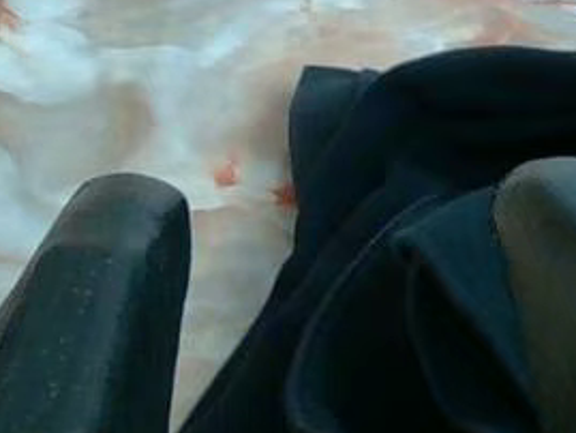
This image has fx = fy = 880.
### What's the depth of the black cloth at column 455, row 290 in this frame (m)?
0.150 metres

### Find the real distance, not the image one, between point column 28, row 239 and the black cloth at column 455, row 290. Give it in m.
0.141 metres

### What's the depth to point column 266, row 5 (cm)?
37.4 centimetres

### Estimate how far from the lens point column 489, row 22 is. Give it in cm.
39.2 centimetres

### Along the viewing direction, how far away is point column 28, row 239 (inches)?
9.8 inches

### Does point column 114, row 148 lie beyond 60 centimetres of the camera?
No

